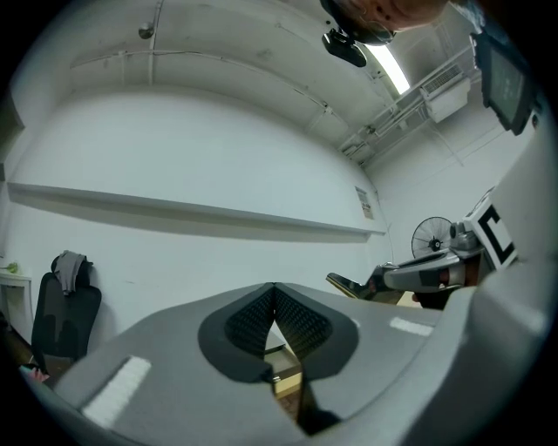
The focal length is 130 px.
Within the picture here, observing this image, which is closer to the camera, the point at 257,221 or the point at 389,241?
the point at 257,221

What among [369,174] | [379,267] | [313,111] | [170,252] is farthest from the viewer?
[369,174]

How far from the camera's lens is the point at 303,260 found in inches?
46.20

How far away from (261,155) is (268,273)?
1035 mm

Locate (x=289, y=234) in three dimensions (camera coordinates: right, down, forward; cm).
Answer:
(9.7, 12.1, 118.5)

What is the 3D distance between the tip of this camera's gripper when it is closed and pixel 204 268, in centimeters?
85.6

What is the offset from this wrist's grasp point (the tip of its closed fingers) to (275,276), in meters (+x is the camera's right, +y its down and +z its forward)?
(-0.027, 0.382, 0.879)

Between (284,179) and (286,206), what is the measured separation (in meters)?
0.286

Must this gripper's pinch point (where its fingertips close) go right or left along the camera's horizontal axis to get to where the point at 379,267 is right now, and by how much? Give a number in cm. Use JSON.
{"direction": "right", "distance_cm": 14.3}

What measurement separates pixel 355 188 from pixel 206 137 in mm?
2147

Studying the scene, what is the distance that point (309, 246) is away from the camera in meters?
1.262

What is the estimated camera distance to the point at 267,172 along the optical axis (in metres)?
1.094

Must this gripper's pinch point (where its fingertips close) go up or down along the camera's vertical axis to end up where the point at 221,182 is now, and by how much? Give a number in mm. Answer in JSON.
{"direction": "up", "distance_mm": 325}

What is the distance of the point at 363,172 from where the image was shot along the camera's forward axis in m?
2.546

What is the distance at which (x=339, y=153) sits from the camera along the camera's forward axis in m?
2.189

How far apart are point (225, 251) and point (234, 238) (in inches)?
4.67

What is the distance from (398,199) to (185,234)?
3242 mm

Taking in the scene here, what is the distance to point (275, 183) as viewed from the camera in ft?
3.599

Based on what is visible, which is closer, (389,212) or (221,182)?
(221,182)

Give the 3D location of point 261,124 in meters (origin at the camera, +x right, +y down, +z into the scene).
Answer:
(-0.193, -1.158, 1.345)

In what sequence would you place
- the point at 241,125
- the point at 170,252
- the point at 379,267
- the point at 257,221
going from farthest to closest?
the point at 241,125 → the point at 257,221 → the point at 170,252 → the point at 379,267

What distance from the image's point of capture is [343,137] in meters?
2.009

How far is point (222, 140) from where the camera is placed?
0.984 meters

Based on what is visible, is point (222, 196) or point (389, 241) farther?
point (389, 241)

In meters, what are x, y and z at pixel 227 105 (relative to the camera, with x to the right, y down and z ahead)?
(-0.601, -1.362, 1.188)

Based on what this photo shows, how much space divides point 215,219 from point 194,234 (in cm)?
18.6

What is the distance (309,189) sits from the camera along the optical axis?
4.280 feet
